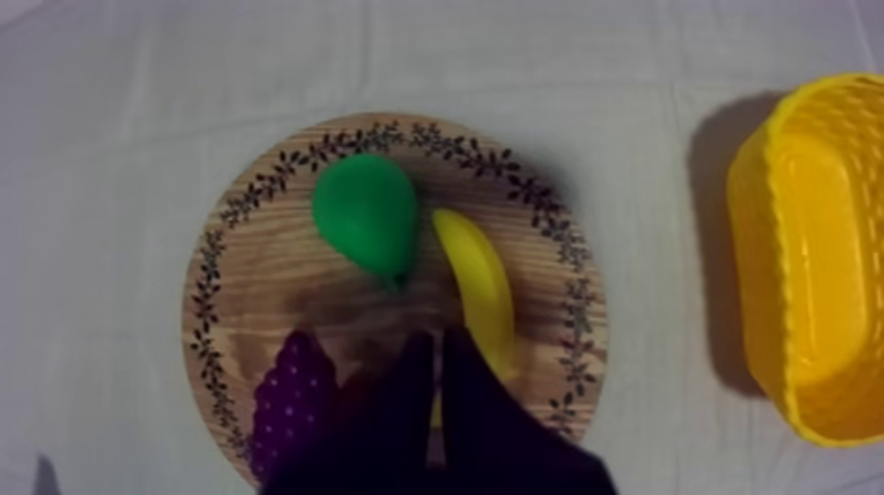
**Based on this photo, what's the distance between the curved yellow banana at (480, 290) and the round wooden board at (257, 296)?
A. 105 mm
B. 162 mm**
B. 162 mm

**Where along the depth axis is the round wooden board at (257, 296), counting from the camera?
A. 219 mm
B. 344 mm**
B. 344 mm

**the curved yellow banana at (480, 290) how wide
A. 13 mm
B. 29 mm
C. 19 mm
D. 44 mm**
B. 29 mm

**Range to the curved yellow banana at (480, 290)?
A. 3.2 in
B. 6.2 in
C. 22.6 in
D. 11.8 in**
D. 11.8 in

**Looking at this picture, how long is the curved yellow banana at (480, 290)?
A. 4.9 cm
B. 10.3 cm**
B. 10.3 cm

